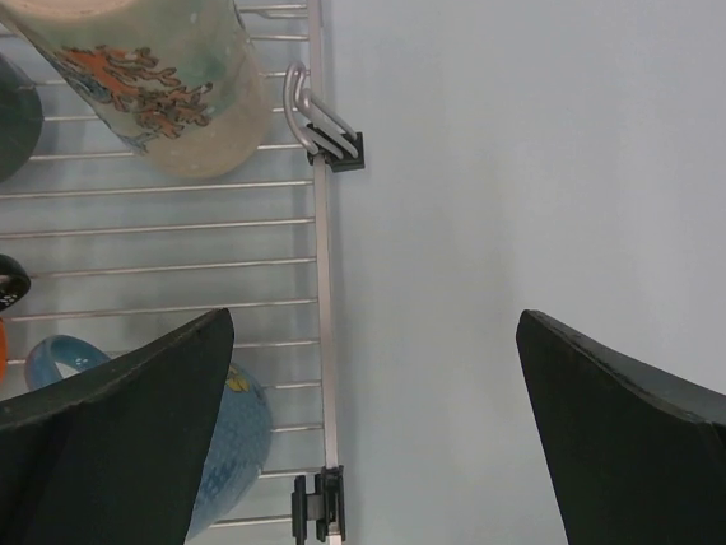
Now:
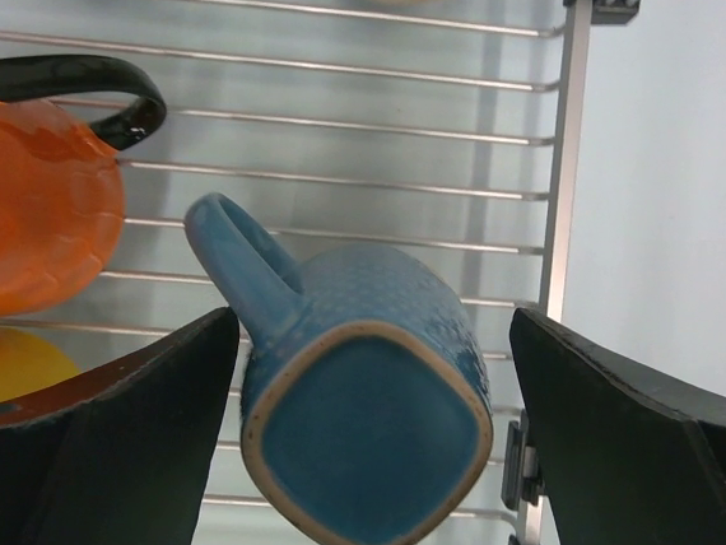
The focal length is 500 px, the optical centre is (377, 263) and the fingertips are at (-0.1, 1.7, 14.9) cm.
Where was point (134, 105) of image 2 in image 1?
[5, 281]
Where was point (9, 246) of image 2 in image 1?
out of view
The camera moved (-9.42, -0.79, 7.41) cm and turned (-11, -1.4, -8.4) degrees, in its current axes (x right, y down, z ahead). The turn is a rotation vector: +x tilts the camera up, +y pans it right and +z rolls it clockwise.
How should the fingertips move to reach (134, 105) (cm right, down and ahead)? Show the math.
In image 1: (5, 281)
Lens distortion: small
Without the rotation = (5, 281) rotated by (11, 1.4, 8.4) degrees = (24, 131)
Parallax in x = 24 - 134 = -110 px
Pixels from centre = 24 - 377 = -353 px
Depth = (focal length × move right - pixels from centre × move ahead) / parallax = (500 × (-9.42) - (-353) × 7.41) / (-110) = (-4710 - (-2615.73)) / (-110) = -2094.27 / (-110) = 19.0 cm
Right of the camera ≈ -9.4 cm
Down from the camera ≈ -6.1 cm
Offset = (right, down, depth) - fingertips = (-9.4, -6.1, 19.0) - (-0.1, 1.7, 14.9) = (-9.3, -7.8, 4.1) cm
Is that point where the fingertips would close? no
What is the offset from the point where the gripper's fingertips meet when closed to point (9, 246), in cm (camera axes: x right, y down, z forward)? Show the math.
In image 1: out of view, so can't triangulate
Depth ≈ 14.2 cm
Right of the camera = (x - centre x) × depth / focal length = (9 - 377) × 14.2 / 500 = -10.5 cm
Down from the camera = (y - centre y) × depth / focal length = (246 - 263) × 14.2 / 500 = -0.5 cm
Offset = (right, down, depth) - fingertips = (-10.5, -0.5, 14.2) - (-0.1, 1.7, 14.9) = (-10.4, -2.2, -0.7) cm
Is that point where the fingertips would close? no
